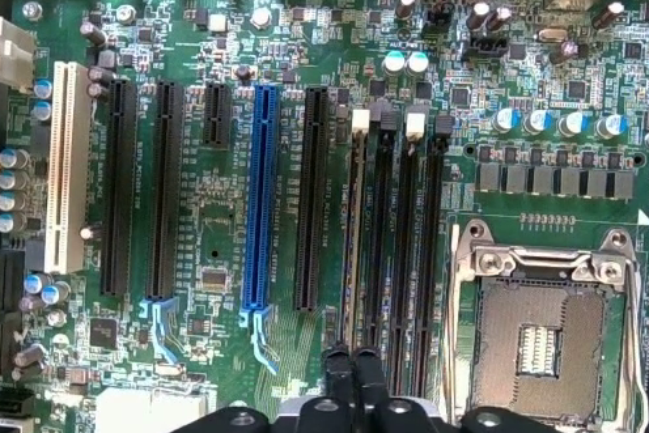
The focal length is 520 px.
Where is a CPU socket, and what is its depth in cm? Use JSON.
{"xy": [539, 339], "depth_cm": 20.7}
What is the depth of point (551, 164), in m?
0.206
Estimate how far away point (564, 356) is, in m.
0.206
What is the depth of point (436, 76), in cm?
20.9
